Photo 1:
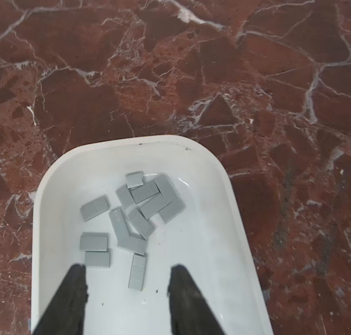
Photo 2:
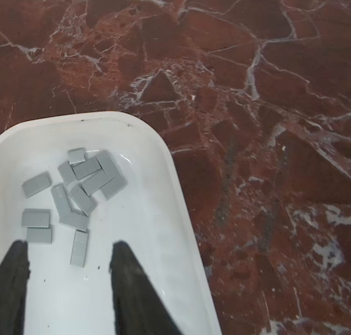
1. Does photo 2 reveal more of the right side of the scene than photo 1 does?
yes
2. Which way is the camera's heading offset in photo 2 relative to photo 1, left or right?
right
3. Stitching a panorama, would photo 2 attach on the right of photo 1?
yes
